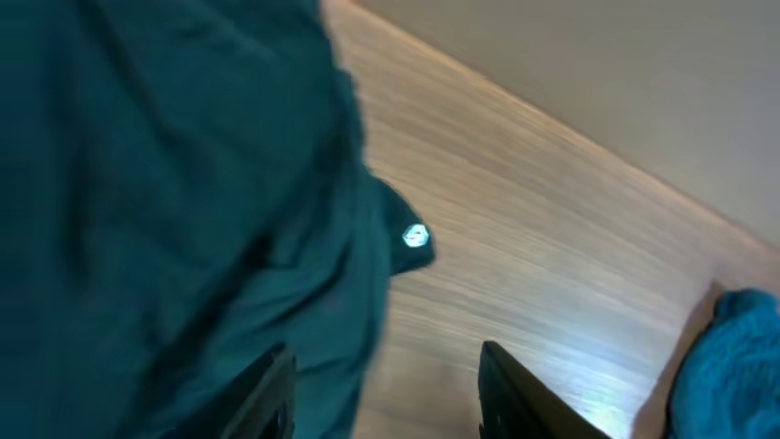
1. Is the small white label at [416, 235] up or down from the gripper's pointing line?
It's down in the gripper's frame.
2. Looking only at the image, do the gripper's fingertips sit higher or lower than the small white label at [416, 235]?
In the image, the gripper's fingertips appear lower than the small white label at [416, 235].
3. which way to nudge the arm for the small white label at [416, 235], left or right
Right.
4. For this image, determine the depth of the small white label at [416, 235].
Roughly 324 mm from the viewpoint.
